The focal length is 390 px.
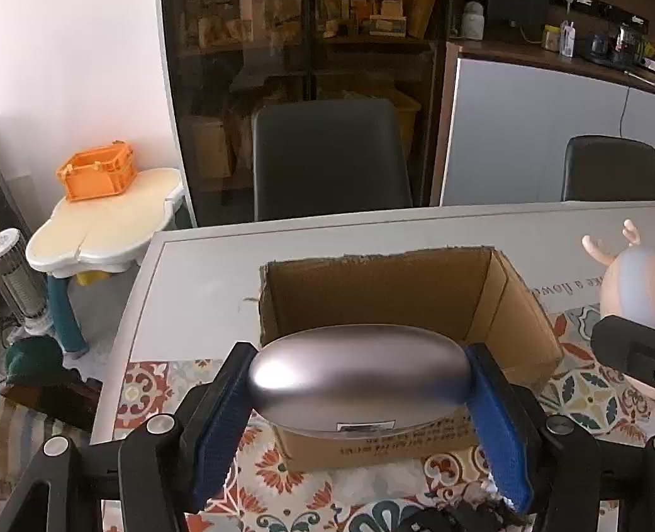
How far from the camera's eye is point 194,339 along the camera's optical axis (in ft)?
1.60

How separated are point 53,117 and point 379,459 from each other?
1.78 meters

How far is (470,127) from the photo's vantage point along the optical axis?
3.505 ft

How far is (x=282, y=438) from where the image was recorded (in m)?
0.27

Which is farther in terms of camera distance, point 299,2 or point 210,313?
point 299,2

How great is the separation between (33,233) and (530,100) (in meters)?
2.28

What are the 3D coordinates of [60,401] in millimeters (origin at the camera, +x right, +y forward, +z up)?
(-357, 402, -181)

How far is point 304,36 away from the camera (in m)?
1.00

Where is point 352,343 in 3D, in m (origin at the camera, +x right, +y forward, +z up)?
(0.006, 0.096, -0.020)

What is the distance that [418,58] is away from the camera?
111.5 centimetres

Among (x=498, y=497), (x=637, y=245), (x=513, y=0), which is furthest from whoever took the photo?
(x=513, y=0)

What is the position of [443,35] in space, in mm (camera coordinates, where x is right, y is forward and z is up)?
(339, 983, 699)

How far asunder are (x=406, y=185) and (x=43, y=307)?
1444 millimetres

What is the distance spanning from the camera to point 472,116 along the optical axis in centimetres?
104.2

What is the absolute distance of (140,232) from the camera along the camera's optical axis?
3.696 feet

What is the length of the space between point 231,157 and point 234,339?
3.132 feet

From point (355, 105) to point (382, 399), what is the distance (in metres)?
0.93

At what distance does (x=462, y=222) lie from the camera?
0.68 meters

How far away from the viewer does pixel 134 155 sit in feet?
4.79

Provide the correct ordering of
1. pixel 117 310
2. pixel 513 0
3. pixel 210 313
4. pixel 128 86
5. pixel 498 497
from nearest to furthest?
pixel 498 497 → pixel 210 313 → pixel 513 0 → pixel 128 86 → pixel 117 310

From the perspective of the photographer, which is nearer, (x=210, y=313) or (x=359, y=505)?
(x=359, y=505)

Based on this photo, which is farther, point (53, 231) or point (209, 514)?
point (53, 231)

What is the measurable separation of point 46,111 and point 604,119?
7.337 ft
